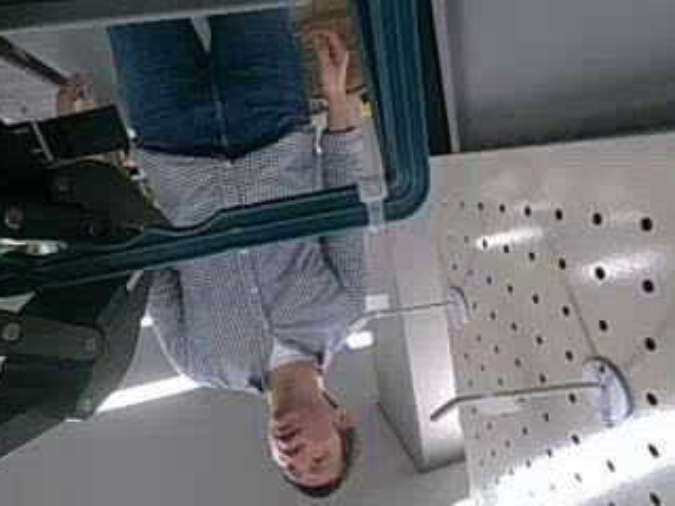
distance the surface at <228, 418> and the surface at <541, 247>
approx 353.3 centimeters
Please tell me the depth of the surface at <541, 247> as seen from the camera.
It's 27.4 centimeters away.
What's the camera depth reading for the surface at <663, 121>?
20.9 centimeters from the camera.
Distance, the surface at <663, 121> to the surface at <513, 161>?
8.7 centimeters
